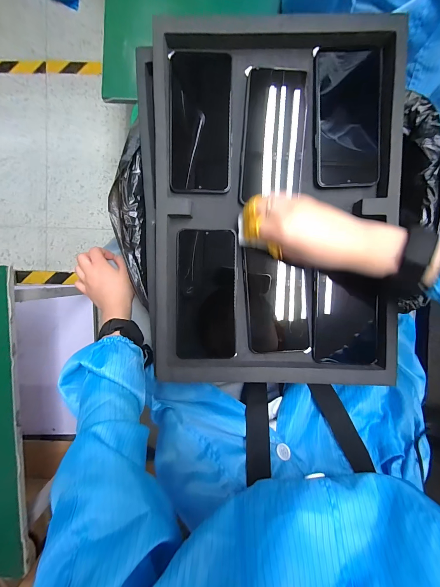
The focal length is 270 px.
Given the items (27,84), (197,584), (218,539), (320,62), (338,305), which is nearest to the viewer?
(197,584)

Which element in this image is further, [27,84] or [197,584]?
[27,84]

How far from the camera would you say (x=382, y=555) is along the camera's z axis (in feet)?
0.697

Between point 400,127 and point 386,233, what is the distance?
0.527ft

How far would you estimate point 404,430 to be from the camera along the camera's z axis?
1.226 ft

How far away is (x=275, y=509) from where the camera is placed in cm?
24.3

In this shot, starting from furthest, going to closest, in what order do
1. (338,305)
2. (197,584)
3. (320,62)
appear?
(338,305), (320,62), (197,584)

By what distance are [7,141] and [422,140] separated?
124.0 centimetres

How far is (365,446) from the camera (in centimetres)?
35.8

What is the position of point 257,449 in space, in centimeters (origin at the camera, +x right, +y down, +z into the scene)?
(4.9, 20.5, 35.9)

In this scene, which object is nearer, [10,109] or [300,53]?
[300,53]

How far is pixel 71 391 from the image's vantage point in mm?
378

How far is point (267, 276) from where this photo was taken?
69.2 cm

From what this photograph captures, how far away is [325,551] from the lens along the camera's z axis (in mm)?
218

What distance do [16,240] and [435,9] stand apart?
1.227 metres

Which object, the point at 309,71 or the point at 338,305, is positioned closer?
the point at 309,71

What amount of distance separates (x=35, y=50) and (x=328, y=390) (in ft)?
4.690

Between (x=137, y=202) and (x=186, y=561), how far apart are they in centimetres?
39.4

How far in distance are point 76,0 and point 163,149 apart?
3.828 feet

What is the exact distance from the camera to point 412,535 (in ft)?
0.681

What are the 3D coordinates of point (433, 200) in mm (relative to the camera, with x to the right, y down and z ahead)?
(305, -133, 373)

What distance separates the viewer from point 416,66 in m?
0.366

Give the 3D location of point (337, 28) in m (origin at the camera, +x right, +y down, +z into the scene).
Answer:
(0.138, -0.310, 0.299)
